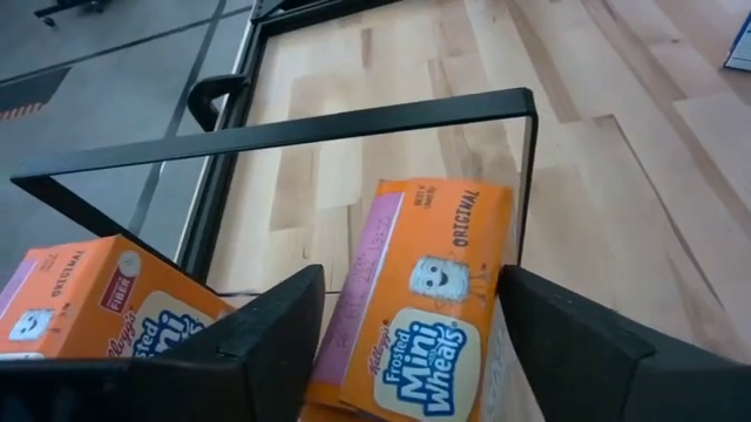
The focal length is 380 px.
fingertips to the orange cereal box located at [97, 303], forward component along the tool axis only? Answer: That'd be 0.012 m.
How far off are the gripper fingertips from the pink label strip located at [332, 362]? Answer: 0.033 m.
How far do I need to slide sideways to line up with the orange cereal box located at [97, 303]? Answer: About 0.105 m to the left.
